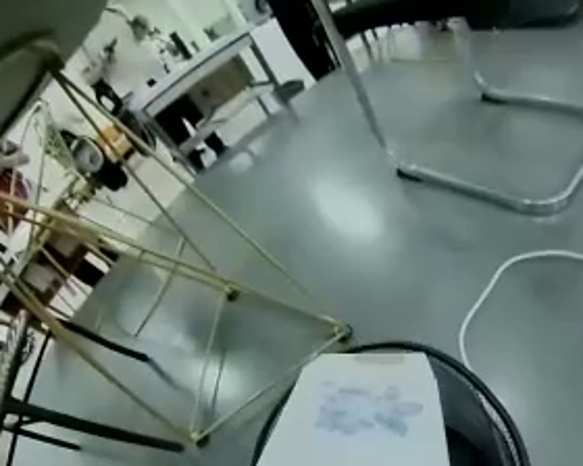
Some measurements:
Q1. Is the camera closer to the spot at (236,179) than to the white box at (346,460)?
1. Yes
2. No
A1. 2

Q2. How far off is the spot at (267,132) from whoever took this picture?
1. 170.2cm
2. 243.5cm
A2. 1

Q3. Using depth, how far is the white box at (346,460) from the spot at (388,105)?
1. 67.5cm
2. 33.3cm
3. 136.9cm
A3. 3

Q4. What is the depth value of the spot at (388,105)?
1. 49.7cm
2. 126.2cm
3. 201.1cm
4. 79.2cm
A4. 2

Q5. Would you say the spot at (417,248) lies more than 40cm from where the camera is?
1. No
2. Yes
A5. 2

